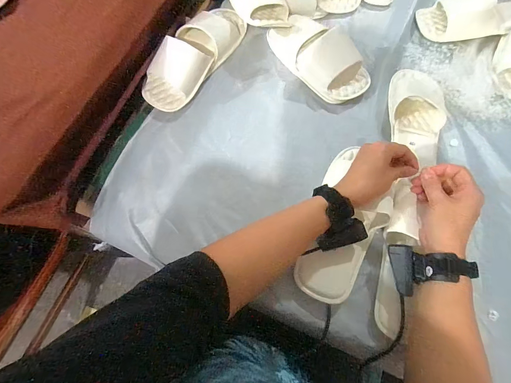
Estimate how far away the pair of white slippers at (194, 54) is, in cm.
53.0
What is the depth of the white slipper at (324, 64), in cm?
53.8
